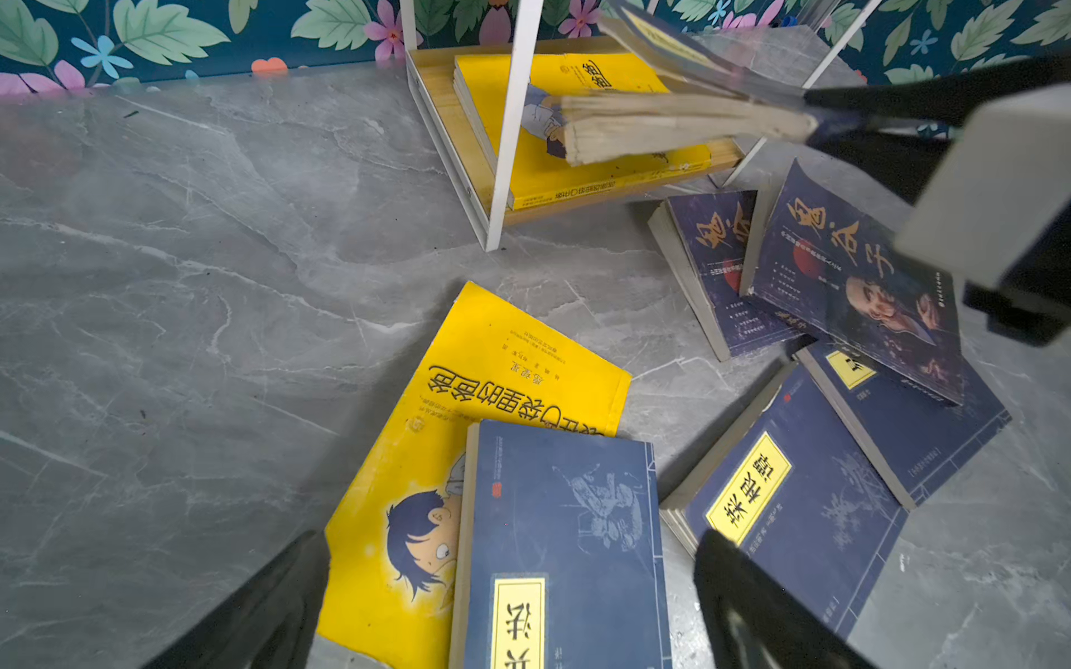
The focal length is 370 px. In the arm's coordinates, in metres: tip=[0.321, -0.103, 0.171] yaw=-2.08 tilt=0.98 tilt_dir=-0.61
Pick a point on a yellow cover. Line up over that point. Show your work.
Yellow cover: at (463, 377)
Going straight down, the gripper lands at: (475, 557)
Offset right in the image ≈ -0.012 m
Offset up in the image ≈ 0.100 m
Image right, in the arm's axes = (cos(yaw), sin(yaw)) = (cos(-2.08), sin(-2.08)) = (-0.487, -0.873)
Image up, in the arm's axes = (-sin(yaw), cos(yaw)) = (0.873, -0.487)
Move = offset right × image right + offset up × image up = -0.012 × (-0.487, -0.873) + 0.100 × (0.873, -0.487) = (0.093, -0.038) m
Target = tip + move = (0.321, -0.103) + (0.093, -0.038) = (0.414, -0.141) m
Distance to move = √(0.093² + (-0.038)²) = 0.100 m
Lined up before moving (within 0.02 m)? 0.100 ≥ 0.02, so no
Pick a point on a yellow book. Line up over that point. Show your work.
Yellow book: at (487, 87)
Going straight down, the gripper lands at: (475, 557)
Offset right in the image ≈ -0.007 m, after correcting for the viewing angle (in raw pixels, the point is right of the landing spot)
Offset up in the image ≈ 0.329 m
Image right, in the arm's axes = (cos(yaw), sin(yaw)) = (cos(-2.08), sin(-2.08)) = (-0.487, -0.873)
Image up, in the arm's axes = (-sin(yaw), cos(yaw)) = (0.873, -0.487)
Move = offset right × image right + offset up × image up = -0.007 × (-0.487, -0.873) + 0.329 × (0.873, -0.487) = (0.291, -0.154) m
Target = tip + move = (0.321, -0.103) + (0.291, -0.154) = (0.612, -0.257) m
Distance to move = √(0.291² + (-0.154)²) = 0.329 m
Lined up before moving (within 0.02 m)? 0.329 ≥ 0.02, so no
